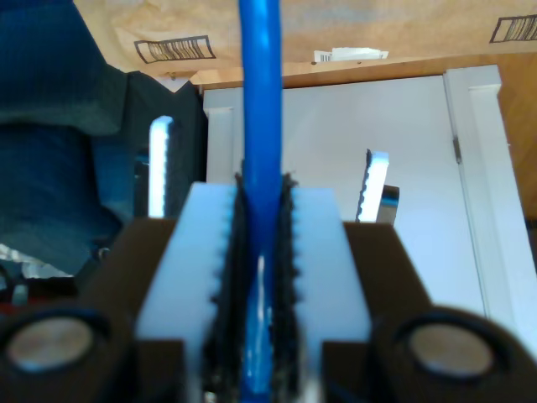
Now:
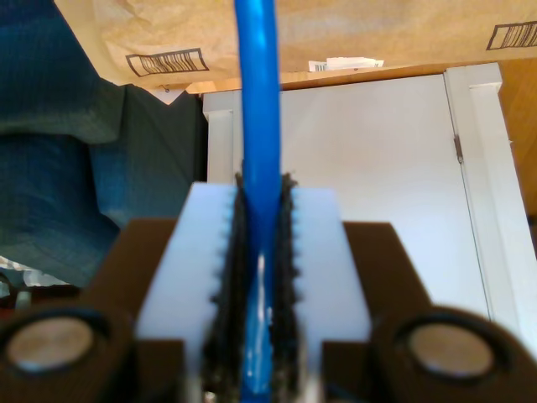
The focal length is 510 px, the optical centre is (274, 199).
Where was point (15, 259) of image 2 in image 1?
[16, 248]
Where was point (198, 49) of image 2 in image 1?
[206, 37]
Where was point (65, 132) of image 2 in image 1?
[68, 123]
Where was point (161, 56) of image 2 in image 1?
[169, 43]
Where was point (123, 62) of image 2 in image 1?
[131, 48]
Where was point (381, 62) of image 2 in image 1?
[386, 53]
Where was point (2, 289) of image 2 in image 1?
[0, 282]
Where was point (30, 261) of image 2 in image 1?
[31, 250]
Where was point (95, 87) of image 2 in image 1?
[98, 77]
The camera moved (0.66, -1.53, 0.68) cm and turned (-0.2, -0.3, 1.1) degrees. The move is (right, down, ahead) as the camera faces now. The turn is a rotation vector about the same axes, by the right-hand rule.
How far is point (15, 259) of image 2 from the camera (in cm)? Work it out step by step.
In image 1: (16, 248)
Lens distortion: small
Corrected for the turn = (16, 248) rotated by (0.2, 0.3, -1.1) degrees = (20, 251)
Parallax in y = 251 − 259 = -8 px, too small to triangulate
Estimated depth ≈ 109.5 cm
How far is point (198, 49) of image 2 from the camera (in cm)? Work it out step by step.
In image 1: (206, 37)
Lens distortion: small
Corrected for the turn = (206, 37) rotated by (0.2, 0.3, -1.1) degrees = (206, 36)
Parallax in y = 36 − 49 = -13 px
Pixels from centre = 36 − 199 = -163 px
Depth = (focal length × move down − pixels from centre × move ahead) ÷ parallax = (510 × (-1.53) − (-163) × 0.68) ÷ (-13) = (-780.3 − (-110.84)) ÷ (-13) = -669.46 ÷ (-13) = 51.5 cm
